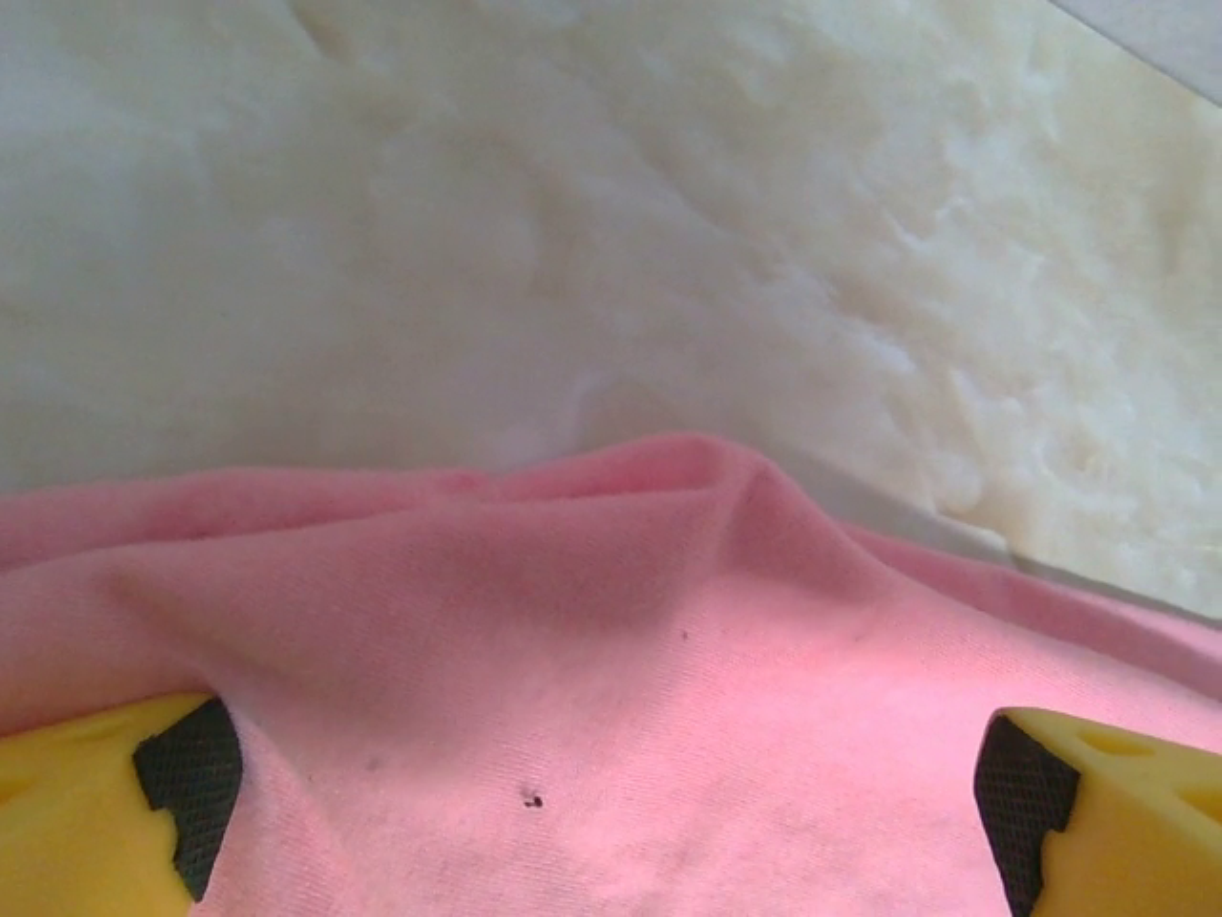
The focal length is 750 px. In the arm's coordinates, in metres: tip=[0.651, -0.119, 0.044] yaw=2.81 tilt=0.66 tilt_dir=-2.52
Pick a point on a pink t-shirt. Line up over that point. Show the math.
Pink t-shirt: pixel (631, 650)
Spot straight below the gripper: (560, 710)
Error right in the picture ≈ 0.010 m
Error up in the picture ≈ 0.009 m
Picture right, in the arm's axes = (cos(yaw), sin(yaw)) = (cos(2.81), sin(2.81)) = (-0.946, 0.326)
Picture up, in the arm's axes = (-sin(yaw), cos(yaw)) = (-0.326, -0.946)
Move = error right · picture right + error up · picture up = 0.010 · (-0.946, 0.326) + 0.009 · (-0.326, -0.946) = (-0.012, -0.005) m
Goal = tip + move = (0.651, -0.119) + (-0.012, -0.005) = (0.639, -0.124) m
Length of the move = √((-0.012)² + (-0.005)²) = 0.013 m
Lined up before moving (within 0.02 m)? 0.013 < 0.02, so yes
